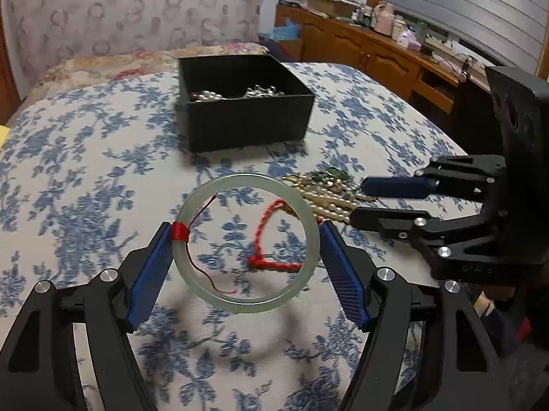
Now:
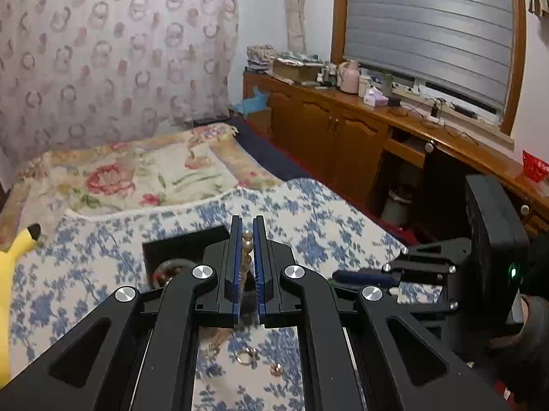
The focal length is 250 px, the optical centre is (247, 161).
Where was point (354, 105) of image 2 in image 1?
[387, 43]
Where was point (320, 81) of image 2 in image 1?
[354, 19]
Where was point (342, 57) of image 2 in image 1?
[378, 2]
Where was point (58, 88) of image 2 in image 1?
[85, 6]
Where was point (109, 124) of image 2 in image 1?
[135, 42]
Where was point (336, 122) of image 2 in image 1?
[367, 57]
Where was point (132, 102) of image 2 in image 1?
[161, 21]
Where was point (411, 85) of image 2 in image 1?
[444, 39]
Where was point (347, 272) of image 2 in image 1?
moved
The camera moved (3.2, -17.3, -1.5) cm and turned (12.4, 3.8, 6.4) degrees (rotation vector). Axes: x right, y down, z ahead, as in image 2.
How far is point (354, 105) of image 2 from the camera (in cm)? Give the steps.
Match in image 1: (387, 43)
Lens distortion: too large to triangulate
Depth ≈ 139.9 cm
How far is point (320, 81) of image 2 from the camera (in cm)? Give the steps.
Match in image 1: (354, 19)
Lens distortion: too large to triangulate
Depth ≈ 182.9 cm
